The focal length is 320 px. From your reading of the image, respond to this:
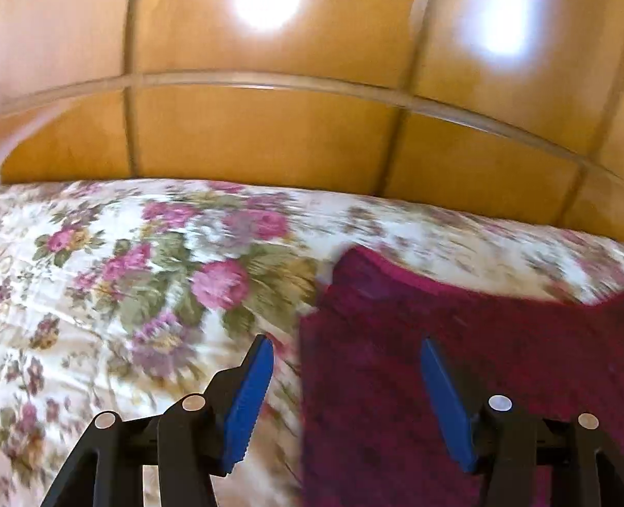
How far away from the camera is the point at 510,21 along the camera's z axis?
29.5 centimetres

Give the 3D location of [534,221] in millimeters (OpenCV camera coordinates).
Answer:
(430, -68, 511)

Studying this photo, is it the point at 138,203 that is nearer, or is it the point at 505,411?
the point at 505,411

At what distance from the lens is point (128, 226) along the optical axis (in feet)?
1.03

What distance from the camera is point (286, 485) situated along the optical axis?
15.4cm

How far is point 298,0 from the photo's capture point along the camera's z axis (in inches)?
12.11

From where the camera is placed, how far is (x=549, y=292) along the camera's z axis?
31.4 centimetres

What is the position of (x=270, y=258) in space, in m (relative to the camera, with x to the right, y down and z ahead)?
(-0.040, 0.004, 0.302)

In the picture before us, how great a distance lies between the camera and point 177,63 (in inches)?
13.92

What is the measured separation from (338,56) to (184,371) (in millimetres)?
392

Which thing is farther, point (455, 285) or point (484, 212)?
point (484, 212)

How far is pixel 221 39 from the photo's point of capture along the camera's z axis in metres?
0.34

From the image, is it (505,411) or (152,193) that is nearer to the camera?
(505,411)

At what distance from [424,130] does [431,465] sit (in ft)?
1.37

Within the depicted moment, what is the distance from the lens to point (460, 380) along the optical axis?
0.08 m

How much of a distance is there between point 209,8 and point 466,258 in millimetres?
454

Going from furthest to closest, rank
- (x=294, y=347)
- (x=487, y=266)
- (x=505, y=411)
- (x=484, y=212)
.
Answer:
(x=484, y=212) → (x=487, y=266) → (x=294, y=347) → (x=505, y=411)

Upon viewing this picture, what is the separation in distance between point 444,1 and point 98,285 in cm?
51.6

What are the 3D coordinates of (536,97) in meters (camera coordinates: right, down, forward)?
(0.341, -0.252, 0.362)

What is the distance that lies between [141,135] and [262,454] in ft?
1.49

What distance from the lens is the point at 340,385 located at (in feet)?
0.68

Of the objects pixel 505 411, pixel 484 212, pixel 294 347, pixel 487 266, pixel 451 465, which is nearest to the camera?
pixel 505 411

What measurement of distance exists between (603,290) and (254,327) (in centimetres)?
50.8
